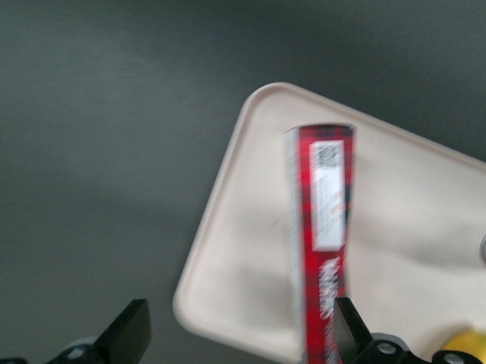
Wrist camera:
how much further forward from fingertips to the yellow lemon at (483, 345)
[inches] Approximately 5.3 in.
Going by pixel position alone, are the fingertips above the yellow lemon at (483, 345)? Yes.
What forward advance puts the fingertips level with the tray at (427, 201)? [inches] Approximately 6.3 in.
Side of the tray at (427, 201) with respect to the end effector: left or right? Right.
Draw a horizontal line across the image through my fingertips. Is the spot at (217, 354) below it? Yes.
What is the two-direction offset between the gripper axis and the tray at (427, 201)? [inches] Right by 7.1 in and up by 0.9 in.
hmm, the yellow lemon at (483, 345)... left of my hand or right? Right.
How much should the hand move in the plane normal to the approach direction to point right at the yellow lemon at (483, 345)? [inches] Right by 9.3 in and down by 4.8 in.
